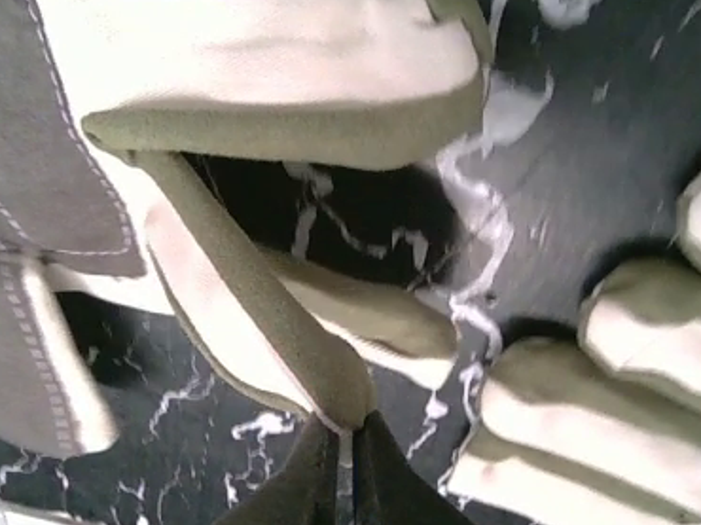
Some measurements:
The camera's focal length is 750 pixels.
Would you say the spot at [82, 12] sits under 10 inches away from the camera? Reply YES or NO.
YES

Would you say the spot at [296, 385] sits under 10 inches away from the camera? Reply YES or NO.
YES

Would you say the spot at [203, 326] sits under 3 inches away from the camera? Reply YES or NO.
NO

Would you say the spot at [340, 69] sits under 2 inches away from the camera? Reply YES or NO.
NO

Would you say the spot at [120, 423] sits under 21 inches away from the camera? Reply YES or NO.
YES

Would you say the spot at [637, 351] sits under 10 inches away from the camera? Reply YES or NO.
YES

